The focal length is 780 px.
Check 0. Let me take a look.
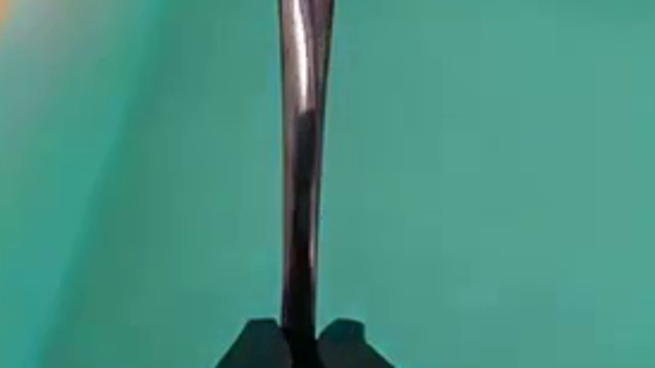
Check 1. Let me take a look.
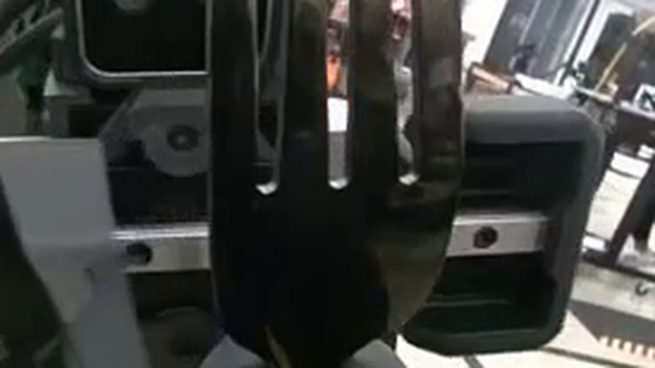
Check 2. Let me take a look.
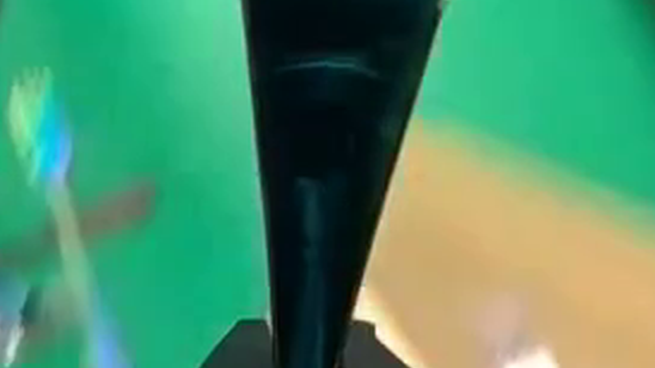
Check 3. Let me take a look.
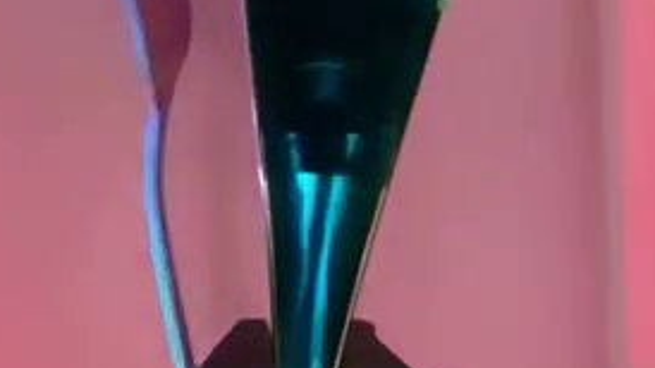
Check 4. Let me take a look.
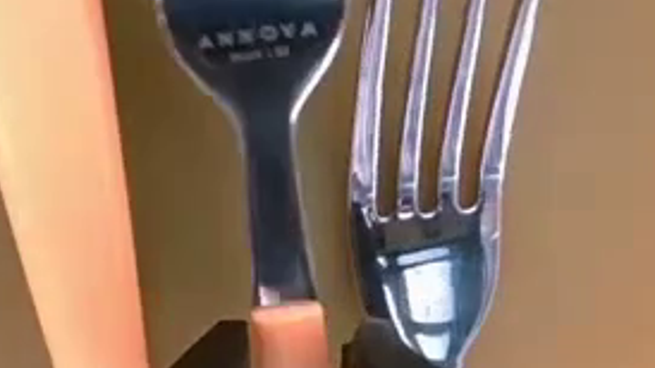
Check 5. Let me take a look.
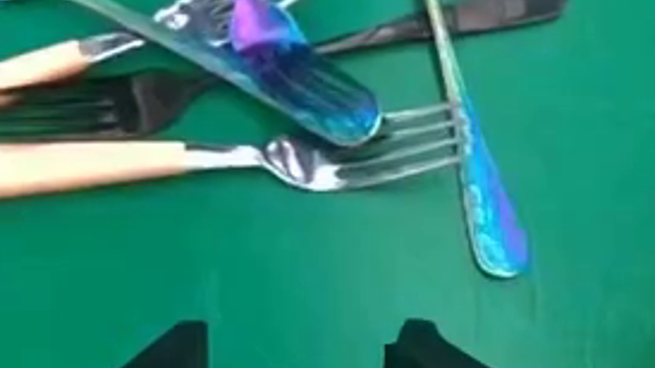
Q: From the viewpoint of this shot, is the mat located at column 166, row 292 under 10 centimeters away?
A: No.
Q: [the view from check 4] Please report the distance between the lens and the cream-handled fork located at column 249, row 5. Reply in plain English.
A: Looks like 9.8 centimeters.
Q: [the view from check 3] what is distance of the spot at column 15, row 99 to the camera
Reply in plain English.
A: Approximately 15.1 centimeters.
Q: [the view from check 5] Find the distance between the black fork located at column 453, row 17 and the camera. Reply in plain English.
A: Roughly 29.3 centimeters.
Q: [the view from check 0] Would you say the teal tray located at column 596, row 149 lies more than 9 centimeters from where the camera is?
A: Yes.
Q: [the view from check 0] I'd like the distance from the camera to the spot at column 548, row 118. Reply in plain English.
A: Estimated at 17.3 centimeters.
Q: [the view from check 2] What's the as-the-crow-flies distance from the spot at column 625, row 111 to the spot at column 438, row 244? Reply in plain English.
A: They're about 13.3 centimeters apart.
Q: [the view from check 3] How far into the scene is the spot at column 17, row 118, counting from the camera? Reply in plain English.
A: It's roughly 15.2 centimeters from the lens.
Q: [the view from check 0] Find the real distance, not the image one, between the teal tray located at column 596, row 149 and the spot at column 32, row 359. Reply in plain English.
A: roughly 13.2 centimeters
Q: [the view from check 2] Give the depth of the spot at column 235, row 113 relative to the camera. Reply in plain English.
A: About 43.6 centimeters from the camera.
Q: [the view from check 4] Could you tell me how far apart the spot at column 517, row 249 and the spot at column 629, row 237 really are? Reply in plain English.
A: ~2.0 centimeters
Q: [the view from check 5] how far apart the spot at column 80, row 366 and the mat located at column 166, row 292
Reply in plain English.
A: Roughly 3.6 centimeters in a straight line.
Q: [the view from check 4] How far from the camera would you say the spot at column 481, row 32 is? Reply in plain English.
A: Depth: 12.1 centimeters.
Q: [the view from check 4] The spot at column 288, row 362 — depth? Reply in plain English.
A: About 10.4 centimeters.
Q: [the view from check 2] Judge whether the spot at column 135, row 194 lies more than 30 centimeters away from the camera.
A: Yes.
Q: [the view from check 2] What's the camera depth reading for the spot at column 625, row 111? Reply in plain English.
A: Somewhere near 44.9 centimeters.
